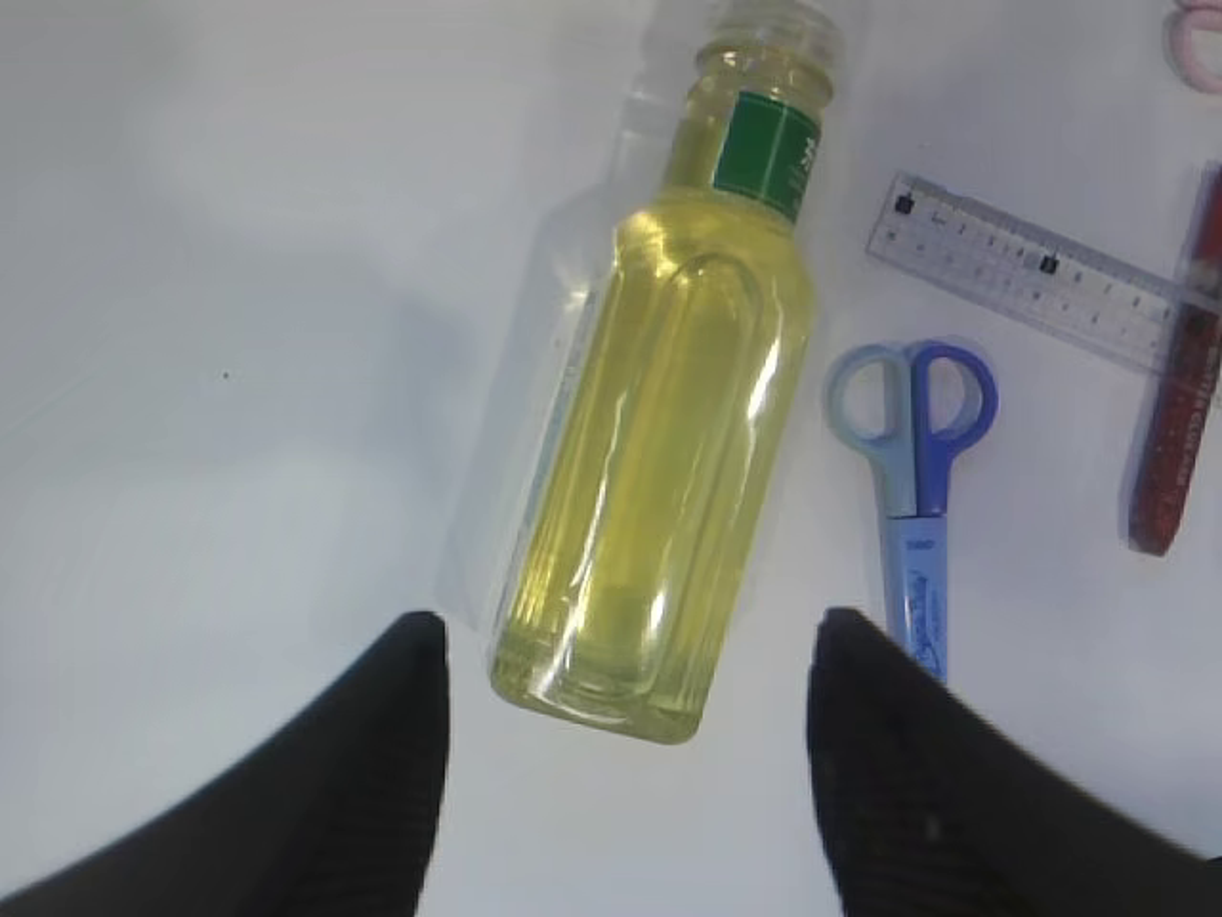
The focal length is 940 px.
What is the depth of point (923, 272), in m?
0.306
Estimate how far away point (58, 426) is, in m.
0.287
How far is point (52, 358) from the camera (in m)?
0.286
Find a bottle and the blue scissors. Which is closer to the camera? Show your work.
Bottle: at (646, 497), depth ≈ 24.3 cm
Blue scissors: at (913, 457), depth ≈ 30.1 cm
Comparison: 24.3 < 30.1
Answer: bottle
